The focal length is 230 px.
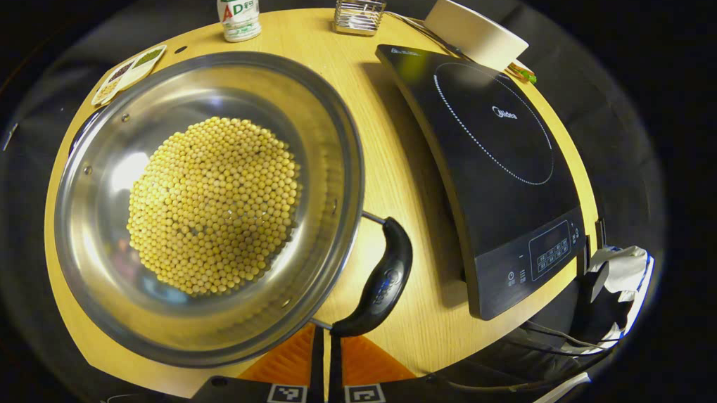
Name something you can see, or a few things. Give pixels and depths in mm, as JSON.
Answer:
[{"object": "cooktop", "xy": [493, 171], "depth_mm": 186}, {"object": "pot", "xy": [205, 206], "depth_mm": 164}, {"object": "handle", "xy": [382, 283], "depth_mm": 110}, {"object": "table", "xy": [409, 199], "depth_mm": 218}]

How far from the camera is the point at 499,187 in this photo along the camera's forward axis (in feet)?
0.60

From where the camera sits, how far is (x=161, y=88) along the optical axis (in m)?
0.13

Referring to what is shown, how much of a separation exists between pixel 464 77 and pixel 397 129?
0.445 feet

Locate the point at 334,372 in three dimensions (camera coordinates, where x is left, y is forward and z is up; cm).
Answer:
(0.7, 7.4, -8.8)

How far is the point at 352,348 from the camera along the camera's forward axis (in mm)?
97

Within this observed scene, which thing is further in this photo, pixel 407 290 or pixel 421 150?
pixel 421 150

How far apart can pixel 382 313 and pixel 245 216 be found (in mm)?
137

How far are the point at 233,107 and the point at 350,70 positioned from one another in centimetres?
17.3

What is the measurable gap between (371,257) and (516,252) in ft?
0.46

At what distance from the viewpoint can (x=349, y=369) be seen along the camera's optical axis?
0.247ft

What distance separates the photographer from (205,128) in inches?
7.02

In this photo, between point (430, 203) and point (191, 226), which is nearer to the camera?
point (191, 226)

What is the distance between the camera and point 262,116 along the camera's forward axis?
0.625 feet

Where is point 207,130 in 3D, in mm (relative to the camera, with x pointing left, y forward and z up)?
(146, 178, 87)

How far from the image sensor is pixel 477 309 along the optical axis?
5.93 inches

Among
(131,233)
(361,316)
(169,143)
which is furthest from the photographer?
(169,143)

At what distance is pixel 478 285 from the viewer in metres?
0.15
